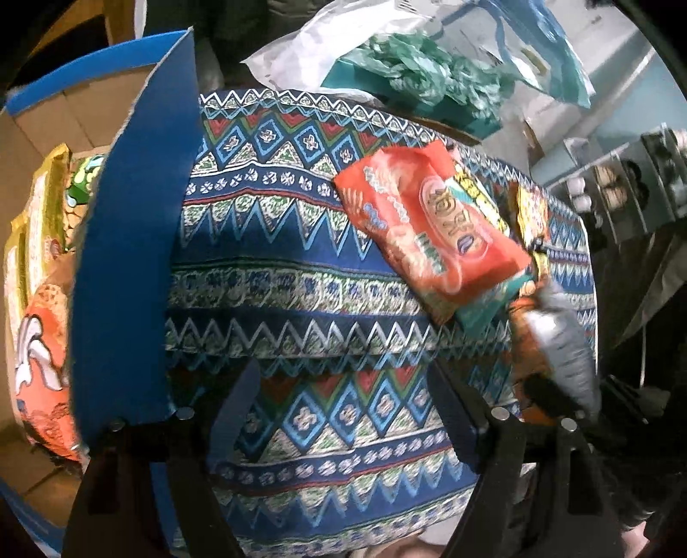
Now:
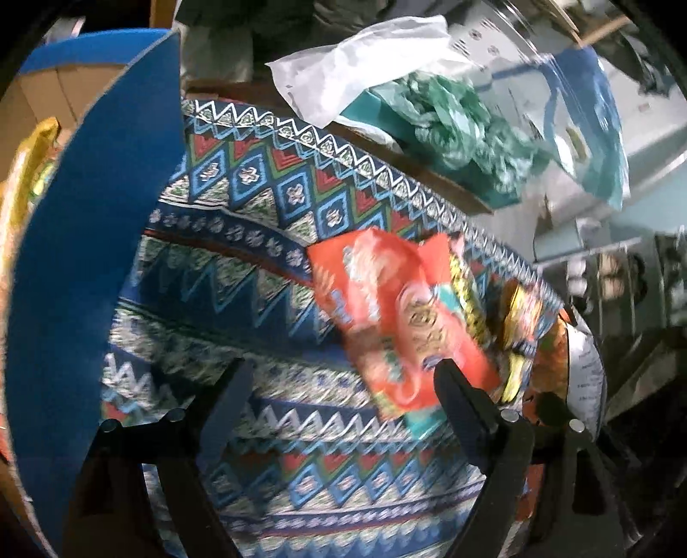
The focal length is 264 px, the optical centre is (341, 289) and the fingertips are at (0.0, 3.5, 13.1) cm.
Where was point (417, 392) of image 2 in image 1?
[461, 279]
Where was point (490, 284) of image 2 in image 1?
[495, 193]
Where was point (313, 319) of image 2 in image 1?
[353, 237]
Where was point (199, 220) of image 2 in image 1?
[235, 178]
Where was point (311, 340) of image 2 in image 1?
[356, 256]
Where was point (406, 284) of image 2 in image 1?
[423, 181]
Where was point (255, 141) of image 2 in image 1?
[264, 110]
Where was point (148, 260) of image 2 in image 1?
[194, 222]
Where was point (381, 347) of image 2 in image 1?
[418, 244]
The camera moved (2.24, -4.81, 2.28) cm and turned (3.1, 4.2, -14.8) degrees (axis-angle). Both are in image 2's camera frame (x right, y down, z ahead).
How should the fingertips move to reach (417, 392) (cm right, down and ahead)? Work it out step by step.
Same point in image 1: (461, 279)
Lens distortion: too large to triangulate
Depth ≈ 17.4 cm
Right of the camera ≈ 5.4 cm
Down from the camera ≈ 7.4 cm
From the fingertips = (right, down, depth) − fingertips = (5.4, 7.4, 17.4) − (0.0, 3.5, 13.1) = (5.4, 3.9, 4.3) cm
Between the fingers? no
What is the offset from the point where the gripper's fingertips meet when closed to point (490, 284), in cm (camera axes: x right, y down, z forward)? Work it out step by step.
Same point in image 1: (495, 193)
Lens distortion: too large to triangulate
Depth ≈ 26.9 cm
Right of the camera ≈ 17.2 cm
Down from the camera ≈ -0.6 cm
From the fingertips = (right, down, depth) − fingertips = (17.2, -0.6, 26.9) − (0.0, 3.5, 13.1) = (17.2, -4.1, 13.8) cm
Between the fingers? no
